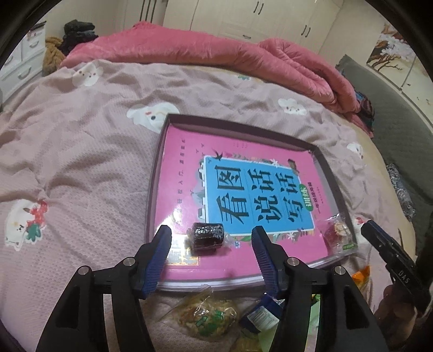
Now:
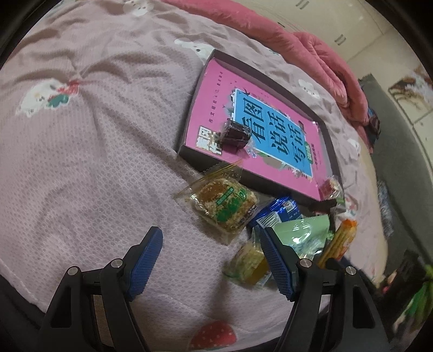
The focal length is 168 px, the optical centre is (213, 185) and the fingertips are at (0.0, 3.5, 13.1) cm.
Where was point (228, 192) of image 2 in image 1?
[203, 319]
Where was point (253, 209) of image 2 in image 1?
[235, 322]
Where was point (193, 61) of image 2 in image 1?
[145, 143]
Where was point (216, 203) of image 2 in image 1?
[195, 325]
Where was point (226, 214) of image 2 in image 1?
[207, 332]
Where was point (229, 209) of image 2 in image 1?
[209, 330]
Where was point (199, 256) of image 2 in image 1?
out of view
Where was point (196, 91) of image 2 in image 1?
[155, 188]
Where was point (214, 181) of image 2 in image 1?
[188, 306]
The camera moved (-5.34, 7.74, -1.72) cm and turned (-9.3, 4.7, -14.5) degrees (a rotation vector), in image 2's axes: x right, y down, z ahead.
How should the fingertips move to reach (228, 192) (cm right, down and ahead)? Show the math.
Same point in image 1: (203, 319)
Lens distortion: too large to triangulate
Depth by eye ≈ 13.7 cm
Right of the camera = (x - centre x) · depth / focal length = (228 - 213) · 13.7 / 168 = 1.2 cm
Down from the camera = (y - centre y) · depth / focal length = (192 - 185) · 13.7 / 168 = 0.6 cm
Offset = (right, down, depth) - fingertips = (1.2, 0.6, 13.7) - (0.0, 3.5, 13.1) = (1.2, -2.9, 0.6) cm
Between the fingers? no
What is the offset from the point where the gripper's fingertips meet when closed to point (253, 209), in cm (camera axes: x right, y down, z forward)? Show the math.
Same point in image 1: (235, 322)
Lens distortion: too large to triangulate
Depth by eye ≈ 14.2 cm
Right of the camera = (x - centre x) · depth / focal length = (253 - 213) · 14.2 / 168 = 3.4 cm
Down from the camera = (y - centre y) · depth / focal length = (209 - 185) · 14.2 / 168 = 2.0 cm
Offset = (right, down, depth) - fingertips = (3.4, 2.0, 14.2) - (0.0, 3.5, 13.1) = (3.4, -1.5, 1.1) cm
Between the fingers? maybe
